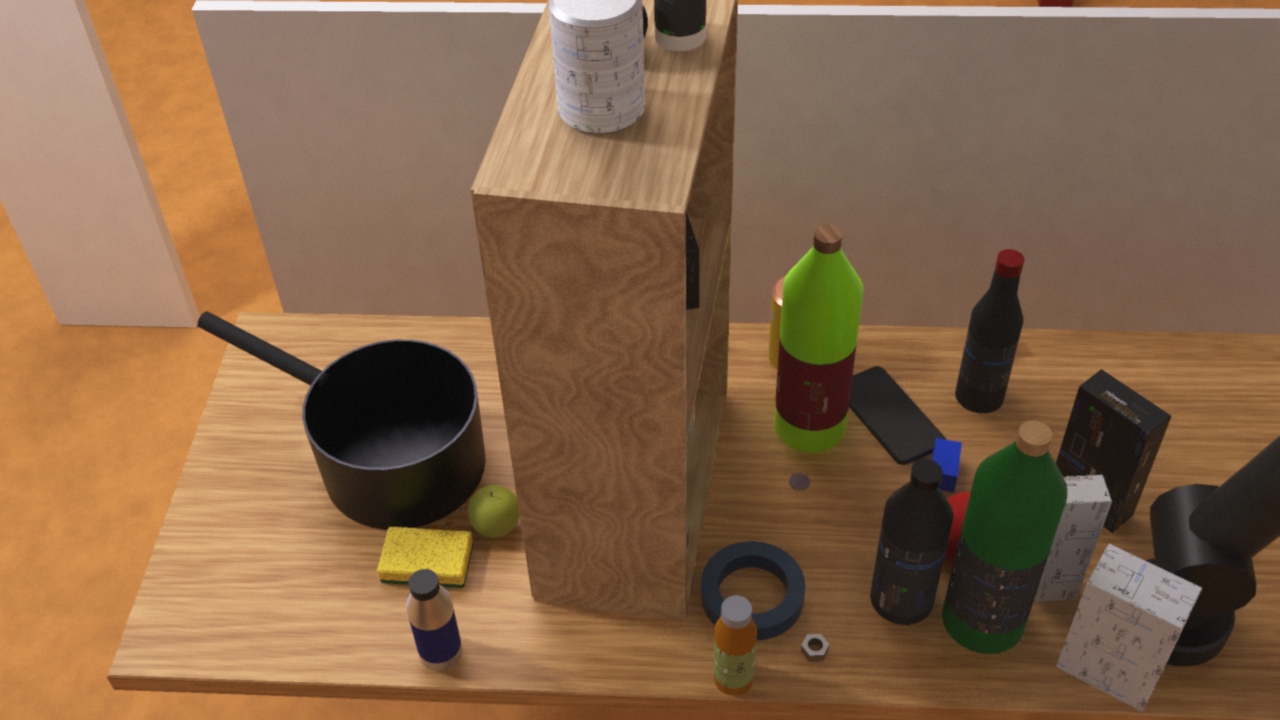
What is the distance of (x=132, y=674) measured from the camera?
1470mm

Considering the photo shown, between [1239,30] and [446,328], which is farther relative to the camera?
[446,328]

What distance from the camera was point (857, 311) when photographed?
1507mm

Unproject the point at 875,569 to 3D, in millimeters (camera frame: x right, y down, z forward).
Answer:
(251, 224, 1468)

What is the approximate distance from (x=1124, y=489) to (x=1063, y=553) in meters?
0.13

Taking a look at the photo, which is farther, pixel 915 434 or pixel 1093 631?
pixel 915 434

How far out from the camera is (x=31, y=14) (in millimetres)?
2179

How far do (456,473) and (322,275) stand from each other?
1.858 feet

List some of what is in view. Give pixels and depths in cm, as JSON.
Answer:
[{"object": "block", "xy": [948, 462], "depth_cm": 159.9}, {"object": "box", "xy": [1113, 441], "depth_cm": 148.3}]

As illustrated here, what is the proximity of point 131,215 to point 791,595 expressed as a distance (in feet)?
5.10

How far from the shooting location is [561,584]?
1.49m

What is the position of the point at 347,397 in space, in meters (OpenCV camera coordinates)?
(-0.354, 0.045, 1.665)

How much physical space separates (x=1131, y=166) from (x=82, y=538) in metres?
1.77

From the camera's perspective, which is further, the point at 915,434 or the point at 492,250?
the point at 915,434

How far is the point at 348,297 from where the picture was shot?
6.684 ft

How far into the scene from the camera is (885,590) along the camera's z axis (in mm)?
1458

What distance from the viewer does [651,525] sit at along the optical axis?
1378mm

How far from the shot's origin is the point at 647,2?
1281mm
